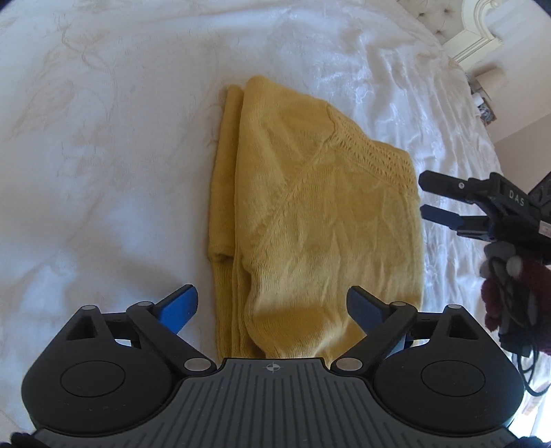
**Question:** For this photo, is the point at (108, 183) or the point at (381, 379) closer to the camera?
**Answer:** The nearer one is the point at (381, 379).

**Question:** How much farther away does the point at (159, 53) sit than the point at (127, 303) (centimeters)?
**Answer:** It's 4.4 cm deeper.

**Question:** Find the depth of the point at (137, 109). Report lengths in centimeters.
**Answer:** Around 15.4 cm.

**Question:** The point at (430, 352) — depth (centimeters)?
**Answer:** Its depth is about 5.9 cm.

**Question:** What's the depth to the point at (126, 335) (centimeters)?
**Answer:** It's 8.1 cm away.

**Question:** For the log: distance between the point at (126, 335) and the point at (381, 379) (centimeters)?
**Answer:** About 8.8 cm apart.

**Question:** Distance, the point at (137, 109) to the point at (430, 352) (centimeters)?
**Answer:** The distance is about 21.4 cm.

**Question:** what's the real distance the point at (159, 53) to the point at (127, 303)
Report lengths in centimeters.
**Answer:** Approximately 20.6 cm.

